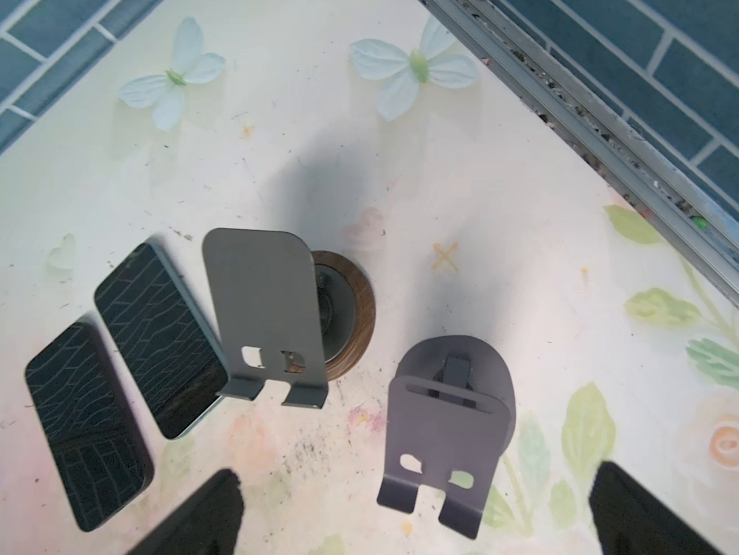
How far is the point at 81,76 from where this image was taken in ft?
1.479

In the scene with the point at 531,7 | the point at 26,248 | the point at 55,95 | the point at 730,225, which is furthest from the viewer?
the point at 55,95

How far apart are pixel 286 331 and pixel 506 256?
157 millimetres

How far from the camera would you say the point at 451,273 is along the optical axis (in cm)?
26.4

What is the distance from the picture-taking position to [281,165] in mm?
327

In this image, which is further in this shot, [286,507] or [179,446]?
[179,446]

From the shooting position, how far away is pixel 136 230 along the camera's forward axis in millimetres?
362

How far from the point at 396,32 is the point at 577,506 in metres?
0.365

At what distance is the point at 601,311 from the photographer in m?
0.228

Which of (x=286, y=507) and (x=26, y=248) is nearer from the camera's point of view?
(x=286, y=507)

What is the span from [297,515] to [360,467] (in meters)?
0.056

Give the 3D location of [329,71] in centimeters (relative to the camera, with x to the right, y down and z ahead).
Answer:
(-3.3, -17.1, 33.0)

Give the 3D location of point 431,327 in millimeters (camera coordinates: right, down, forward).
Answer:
(47, 35, 262)

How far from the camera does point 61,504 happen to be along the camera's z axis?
1.088ft

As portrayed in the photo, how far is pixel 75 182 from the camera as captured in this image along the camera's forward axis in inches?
15.59

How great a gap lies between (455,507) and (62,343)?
0.353 metres

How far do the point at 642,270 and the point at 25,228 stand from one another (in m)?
0.554

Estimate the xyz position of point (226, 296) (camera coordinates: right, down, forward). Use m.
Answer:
(-0.084, 0.011, 0.229)

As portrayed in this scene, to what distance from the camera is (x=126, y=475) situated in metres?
0.309

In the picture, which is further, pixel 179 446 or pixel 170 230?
pixel 170 230

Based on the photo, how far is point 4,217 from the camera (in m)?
0.416

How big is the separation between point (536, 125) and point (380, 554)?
306 mm

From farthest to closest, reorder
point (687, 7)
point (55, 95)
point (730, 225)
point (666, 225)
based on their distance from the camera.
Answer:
1. point (55, 95)
2. point (730, 225)
3. point (666, 225)
4. point (687, 7)
